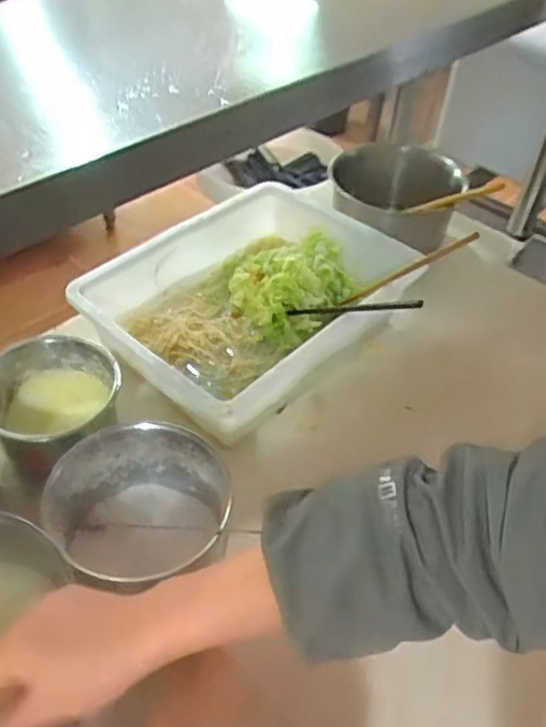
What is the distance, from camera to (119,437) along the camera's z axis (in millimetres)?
615

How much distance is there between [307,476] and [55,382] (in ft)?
0.97

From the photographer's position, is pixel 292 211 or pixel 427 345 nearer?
pixel 427 345

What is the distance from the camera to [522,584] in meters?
0.33

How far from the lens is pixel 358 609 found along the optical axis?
36.3 centimetres

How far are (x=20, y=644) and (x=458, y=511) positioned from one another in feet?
0.87

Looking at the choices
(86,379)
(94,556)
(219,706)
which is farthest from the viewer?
(86,379)

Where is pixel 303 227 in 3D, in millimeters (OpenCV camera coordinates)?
(44, -198, 968)

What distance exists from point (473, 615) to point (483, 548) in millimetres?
44

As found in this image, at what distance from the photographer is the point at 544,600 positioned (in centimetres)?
32.4

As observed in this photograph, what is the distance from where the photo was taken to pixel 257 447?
72.7cm

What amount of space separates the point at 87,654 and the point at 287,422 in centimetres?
40.5

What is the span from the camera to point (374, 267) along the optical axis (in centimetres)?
87.2

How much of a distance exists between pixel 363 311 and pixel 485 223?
452 millimetres

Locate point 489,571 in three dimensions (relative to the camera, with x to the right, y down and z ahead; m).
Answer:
(0.114, 0.110, 0.347)

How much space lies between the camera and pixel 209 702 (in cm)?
52.1

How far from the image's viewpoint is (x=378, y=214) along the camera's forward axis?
0.91 meters

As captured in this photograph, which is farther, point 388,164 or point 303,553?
point 388,164

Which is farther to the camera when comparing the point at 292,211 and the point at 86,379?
the point at 292,211

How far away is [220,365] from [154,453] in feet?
0.56

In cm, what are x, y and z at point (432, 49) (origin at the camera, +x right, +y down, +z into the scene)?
(13.7, -26.9, 57.7)

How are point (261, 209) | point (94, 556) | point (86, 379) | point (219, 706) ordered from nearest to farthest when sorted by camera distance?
point (219, 706) < point (94, 556) < point (86, 379) < point (261, 209)

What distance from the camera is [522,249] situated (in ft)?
3.38
